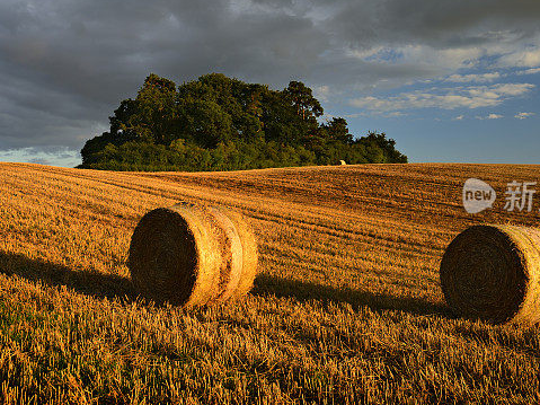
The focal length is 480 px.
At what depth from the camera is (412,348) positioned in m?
5.48

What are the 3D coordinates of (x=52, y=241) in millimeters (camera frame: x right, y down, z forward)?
(-4943, 894, 10810)

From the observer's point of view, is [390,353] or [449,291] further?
[449,291]

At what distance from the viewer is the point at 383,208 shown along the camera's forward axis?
25.4 m

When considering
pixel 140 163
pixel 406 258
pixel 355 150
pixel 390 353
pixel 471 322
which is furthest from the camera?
pixel 355 150

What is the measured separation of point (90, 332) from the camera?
547 centimetres

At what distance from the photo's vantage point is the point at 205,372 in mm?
4527

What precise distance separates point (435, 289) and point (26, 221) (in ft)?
34.1

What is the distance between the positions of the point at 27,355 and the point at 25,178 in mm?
22838

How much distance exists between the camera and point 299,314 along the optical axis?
6.55 metres

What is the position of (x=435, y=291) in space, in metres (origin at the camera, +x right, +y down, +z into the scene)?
(3.09, 1.66, 9.05)

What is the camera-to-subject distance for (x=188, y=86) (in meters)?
60.1

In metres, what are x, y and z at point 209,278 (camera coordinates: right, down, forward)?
(-0.89, 1.09, 6.95)

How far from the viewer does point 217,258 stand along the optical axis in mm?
7036

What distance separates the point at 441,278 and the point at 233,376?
478cm

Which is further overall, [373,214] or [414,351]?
[373,214]

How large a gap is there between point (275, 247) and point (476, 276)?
19.2ft

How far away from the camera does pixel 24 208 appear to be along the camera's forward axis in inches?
594

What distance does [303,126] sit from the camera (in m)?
67.0

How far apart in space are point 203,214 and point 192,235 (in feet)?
1.79

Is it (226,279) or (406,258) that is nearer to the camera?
(226,279)

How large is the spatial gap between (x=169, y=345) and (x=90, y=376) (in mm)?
991

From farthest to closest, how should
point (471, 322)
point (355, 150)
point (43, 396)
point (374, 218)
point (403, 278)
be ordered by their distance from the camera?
point (355, 150)
point (374, 218)
point (403, 278)
point (471, 322)
point (43, 396)
